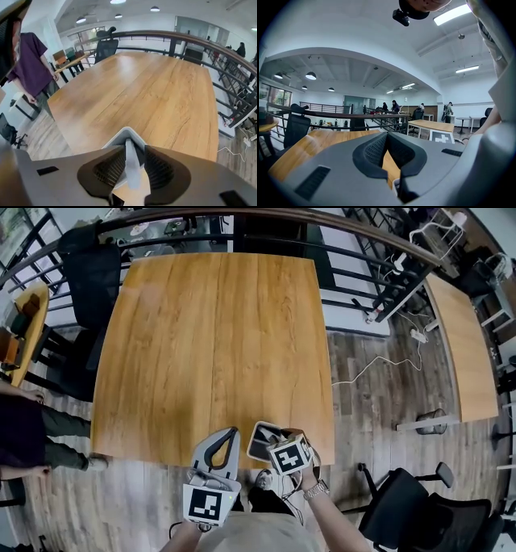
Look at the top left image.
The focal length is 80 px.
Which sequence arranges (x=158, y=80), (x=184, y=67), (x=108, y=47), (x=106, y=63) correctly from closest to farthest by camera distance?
1. (x=158, y=80)
2. (x=184, y=67)
3. (x=106, y=63)
4. (x=108, y=47)

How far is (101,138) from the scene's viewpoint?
0.290 meters

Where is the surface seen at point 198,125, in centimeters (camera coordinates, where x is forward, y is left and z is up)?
(26.7, -30.4, -9.7)

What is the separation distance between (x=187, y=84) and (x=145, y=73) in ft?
1.015

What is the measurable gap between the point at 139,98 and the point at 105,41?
4.389 ft

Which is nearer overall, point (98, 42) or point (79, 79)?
point (79, 79)

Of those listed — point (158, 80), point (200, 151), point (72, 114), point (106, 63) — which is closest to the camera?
point (200, 151)

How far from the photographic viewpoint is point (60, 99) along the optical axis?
48.8cm

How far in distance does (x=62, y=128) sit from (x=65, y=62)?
59.61 inches

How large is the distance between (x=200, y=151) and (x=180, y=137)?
0.343ft

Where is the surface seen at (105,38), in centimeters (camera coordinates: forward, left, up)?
(111.3, 38.9, 106.8)

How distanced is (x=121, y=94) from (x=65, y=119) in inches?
13.24

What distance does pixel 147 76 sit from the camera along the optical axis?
20.97 inches

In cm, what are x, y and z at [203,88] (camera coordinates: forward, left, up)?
(40.2, -50.1, 10.1)

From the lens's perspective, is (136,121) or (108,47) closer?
(136,121)

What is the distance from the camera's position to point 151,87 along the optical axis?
448 mm

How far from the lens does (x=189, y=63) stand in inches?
25.09

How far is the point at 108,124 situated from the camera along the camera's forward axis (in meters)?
0.327

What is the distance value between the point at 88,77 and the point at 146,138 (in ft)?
2.066

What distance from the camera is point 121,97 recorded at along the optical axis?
1.377 ft

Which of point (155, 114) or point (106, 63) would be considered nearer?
point (155, 114)

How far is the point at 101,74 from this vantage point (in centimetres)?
62.0

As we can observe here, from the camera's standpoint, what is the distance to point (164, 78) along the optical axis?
0.501m
